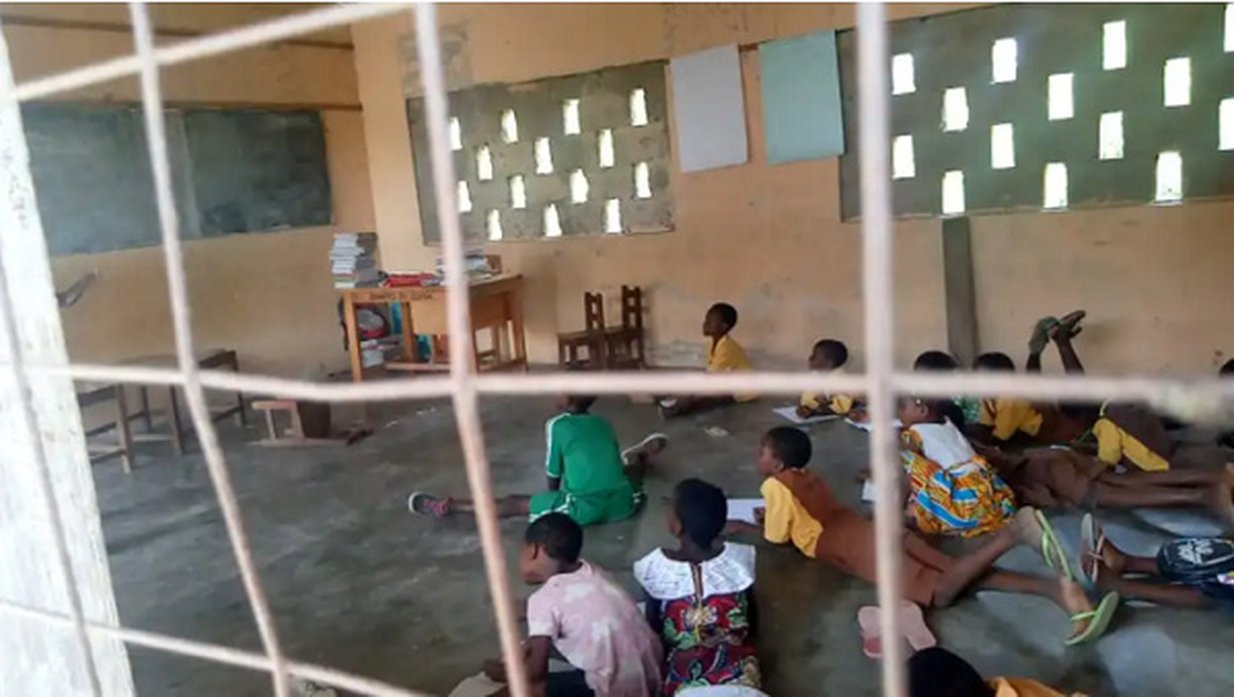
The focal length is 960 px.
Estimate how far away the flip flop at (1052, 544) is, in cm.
238.0
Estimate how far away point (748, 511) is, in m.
3.334
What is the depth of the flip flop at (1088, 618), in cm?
232.2
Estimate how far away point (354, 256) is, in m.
5.379
